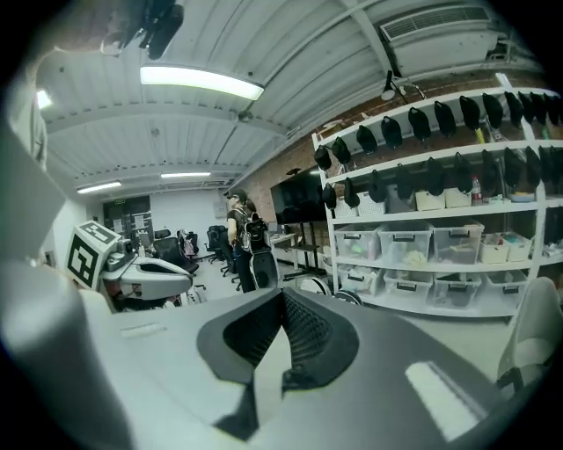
[INFO] point-to-point distance pixel column 186, row 127–pixel column 208, row 150 (m): 0.99
[INFO] measured distance pixel column 201, row 193 to pixel column 341, row 235 (m): 5.12
[INFO] pixel column 208, row 150 camera distance (m): 2.68
[INFO] real distance pixel column 236, row 113 to pixel column 312, row 231 (m): 2.28
[INFO] farther from viewpoint pixel column 312, row 231 vs pixel column 363, row 187: pixel column 312, row 231
